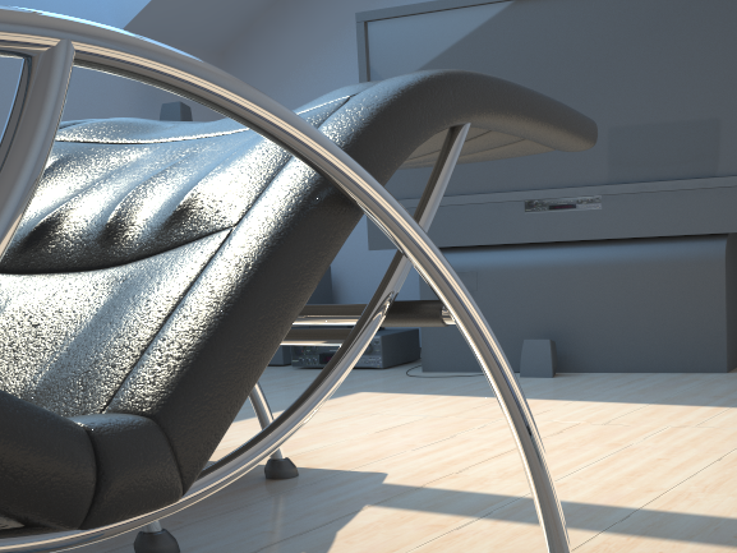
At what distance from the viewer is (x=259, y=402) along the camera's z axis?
2.47 meters

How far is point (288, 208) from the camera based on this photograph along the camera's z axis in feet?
3.64

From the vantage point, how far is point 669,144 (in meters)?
4.04

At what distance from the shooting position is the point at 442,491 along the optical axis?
2282mm

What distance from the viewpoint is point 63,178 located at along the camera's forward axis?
1.47 metres

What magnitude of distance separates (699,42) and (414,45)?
3.70 feet

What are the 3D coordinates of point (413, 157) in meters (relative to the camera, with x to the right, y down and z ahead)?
(0.07, -0.18, 1.69)

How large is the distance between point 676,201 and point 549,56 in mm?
730

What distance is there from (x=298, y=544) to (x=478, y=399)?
5.79 feet

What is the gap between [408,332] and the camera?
16.0 feet

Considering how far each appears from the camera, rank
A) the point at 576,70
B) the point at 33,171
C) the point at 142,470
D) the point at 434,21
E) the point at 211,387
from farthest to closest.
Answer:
the point at 434,21
the point at 576,70
the point at 211,387
the point at 142,470
the point at 33,171

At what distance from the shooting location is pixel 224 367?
1.00 m

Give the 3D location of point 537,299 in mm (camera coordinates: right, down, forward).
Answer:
(639, 87, 4264)

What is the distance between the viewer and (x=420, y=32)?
178 inches

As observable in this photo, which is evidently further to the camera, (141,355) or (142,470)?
(141,355)

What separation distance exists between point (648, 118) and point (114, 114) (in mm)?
2392

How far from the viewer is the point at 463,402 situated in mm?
3559

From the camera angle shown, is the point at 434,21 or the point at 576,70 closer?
the point at 576,70

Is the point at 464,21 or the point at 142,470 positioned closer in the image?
the point at 142,470

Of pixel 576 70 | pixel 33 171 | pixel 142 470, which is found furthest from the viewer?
pixel 576 70

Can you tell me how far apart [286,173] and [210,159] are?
0.21 m

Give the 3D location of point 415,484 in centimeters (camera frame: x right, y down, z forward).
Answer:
(10, 44, 236)

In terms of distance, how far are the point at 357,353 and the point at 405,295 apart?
13.2 feet
